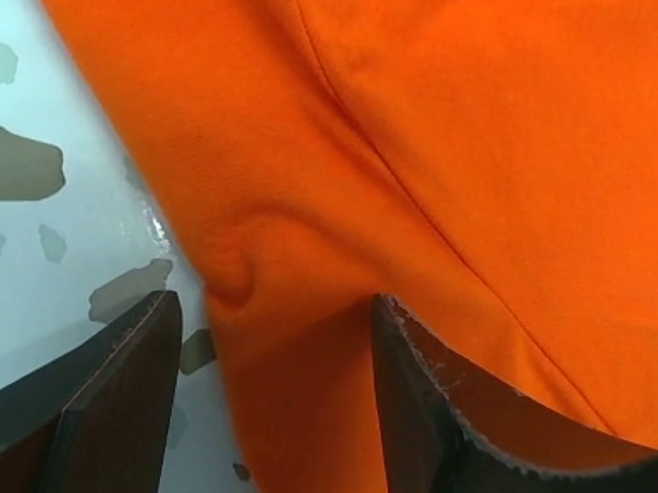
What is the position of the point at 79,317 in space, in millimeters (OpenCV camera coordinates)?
(-55, 15, 146)

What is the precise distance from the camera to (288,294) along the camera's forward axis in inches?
5.86

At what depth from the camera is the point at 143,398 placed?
11.3cm

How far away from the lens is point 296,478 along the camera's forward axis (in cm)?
15.7

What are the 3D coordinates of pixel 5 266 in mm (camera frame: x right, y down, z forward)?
(-70, 4, 141)

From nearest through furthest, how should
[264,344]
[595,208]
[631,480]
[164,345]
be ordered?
1. [631,480]
2. [164,345]
3. [264,344]
4. [595,208]

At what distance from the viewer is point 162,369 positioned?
12.9cm

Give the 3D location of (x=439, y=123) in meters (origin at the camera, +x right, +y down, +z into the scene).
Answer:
(0.027, -0.030, 0.161)

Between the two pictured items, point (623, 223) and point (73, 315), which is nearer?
point (73, 315)

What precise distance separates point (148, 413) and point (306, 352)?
0.146ft

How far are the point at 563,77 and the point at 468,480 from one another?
0.139m

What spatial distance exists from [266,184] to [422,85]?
0.047 m

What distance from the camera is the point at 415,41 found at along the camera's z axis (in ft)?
0.529

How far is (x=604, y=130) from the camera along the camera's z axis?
0.182 m

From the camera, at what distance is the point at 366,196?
15.4 centimetres

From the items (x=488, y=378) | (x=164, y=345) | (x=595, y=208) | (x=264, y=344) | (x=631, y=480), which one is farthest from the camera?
(x=595, y=208)

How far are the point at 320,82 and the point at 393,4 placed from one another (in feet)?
0.102

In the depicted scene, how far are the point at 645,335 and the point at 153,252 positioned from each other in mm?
128

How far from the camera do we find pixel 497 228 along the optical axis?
0.542 feet

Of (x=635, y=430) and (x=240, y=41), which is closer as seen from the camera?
(x=240, y=41)

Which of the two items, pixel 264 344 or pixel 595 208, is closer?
pixel 264 344

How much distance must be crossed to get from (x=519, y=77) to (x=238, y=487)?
0.406 feet

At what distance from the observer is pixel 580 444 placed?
0.235 feet
